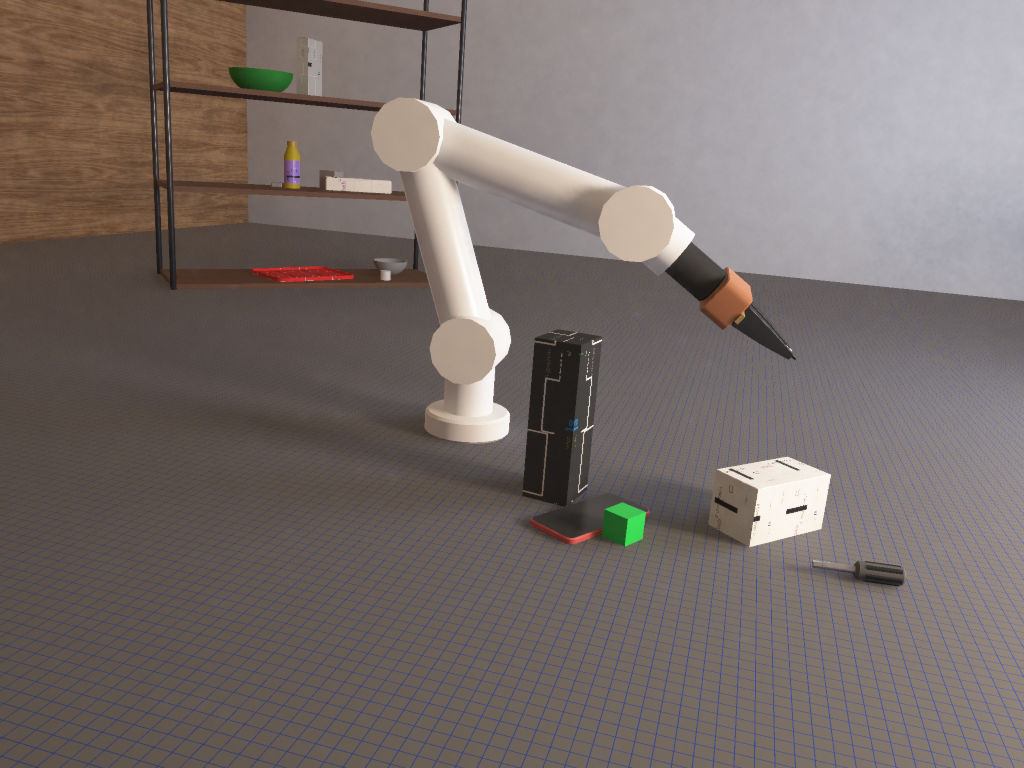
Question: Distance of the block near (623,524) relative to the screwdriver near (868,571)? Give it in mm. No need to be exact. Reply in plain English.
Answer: Around 266 mm.

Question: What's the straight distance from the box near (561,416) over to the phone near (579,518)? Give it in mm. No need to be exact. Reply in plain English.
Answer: Just about 126 mm.

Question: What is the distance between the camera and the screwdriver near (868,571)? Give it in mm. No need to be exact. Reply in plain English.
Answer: I'd say 904 mm.

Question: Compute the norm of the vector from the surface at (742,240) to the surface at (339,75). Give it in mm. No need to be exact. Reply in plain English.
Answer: That's roughly 2087 mm.

